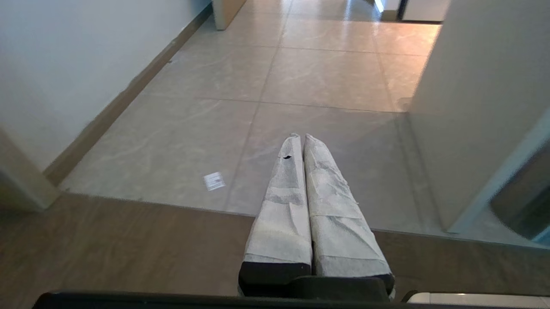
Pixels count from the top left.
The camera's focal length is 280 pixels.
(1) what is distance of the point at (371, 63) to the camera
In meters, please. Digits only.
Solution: 1.6
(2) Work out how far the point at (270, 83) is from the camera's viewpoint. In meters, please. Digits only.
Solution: 1.4
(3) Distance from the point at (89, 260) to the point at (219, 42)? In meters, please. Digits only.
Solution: 1.5
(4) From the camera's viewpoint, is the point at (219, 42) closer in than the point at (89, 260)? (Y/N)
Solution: N
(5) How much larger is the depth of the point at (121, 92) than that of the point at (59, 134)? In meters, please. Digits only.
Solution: 0.3
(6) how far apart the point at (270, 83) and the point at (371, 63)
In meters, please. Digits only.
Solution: 0.6
